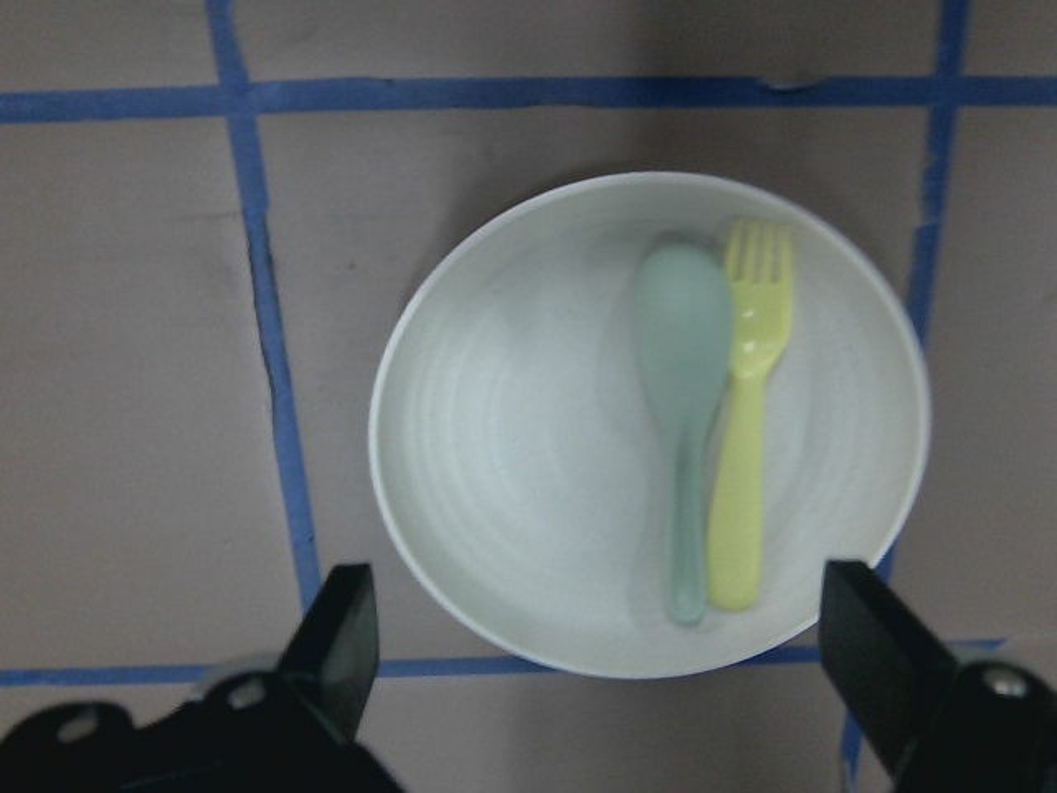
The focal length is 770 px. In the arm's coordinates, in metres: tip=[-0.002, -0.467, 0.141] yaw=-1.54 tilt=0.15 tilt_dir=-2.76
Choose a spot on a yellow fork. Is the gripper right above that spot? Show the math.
Yellow fork: pixel (757, 260)
Where the gripper would land: (560, 368)
Gap right in the picture ≈ 0.066 m
Gap up in the picture ≈ 0.043 m
Picture right, in the arm's axes = (cos(yaw), sin(yaw)) = (cos(-1.54), sin(-1.54)) = (0.031, -1.000)
Picture up, in the arm's axes = (-sin(yaw), cos(yaw)) = (1.000, 0.031)
Move = gap right × picture right + gap up × picture up = 0.066 × (0.031, -1.000) + 0.043 × (1.000, 0.031) = (0.045, -0.065) m
Target = tip + move = (-0.002, -0.467) + (0.045, -0.065) = (0.043, -0.532) m
Distance to move = √(0.045² + (-0.065)²) = 0.079 m
Lined up (within 0.02 m)? 0.079 ≥ 0.02, so no
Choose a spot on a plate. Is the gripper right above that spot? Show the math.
Plate: pixel (519, 466)
Where the gripper would land: (560, 368)
Gap right in the picture ≈ -0.017 m
Gap up in the picture ≈ -0.041 m
Picture right, in the arm's axes = (cos(yaw), sin(yaw)) = (cos(-1.54), sin(-1.54)) = (0.031, -1.000)
Picture up, in the arm's axes = (-sin(yaw), cos(yaw)) = (1.000, 0.031)
Move = gap right × picture right + gap up × picture up = -0.017 × (0.031, -1.000) + (-0.041) × (1.000, 0.031) = (-0.042, 0.016) m
Target = tip + move = (-0.002, -0.467) + (-0.042, 0.016) = (-0.044, -0.451) m
Distance to move = √((-0.042)² + 0.016²) = 0.045 m
Lined up (within 0.02 m)? 0.045 ≥ 0.02, so no
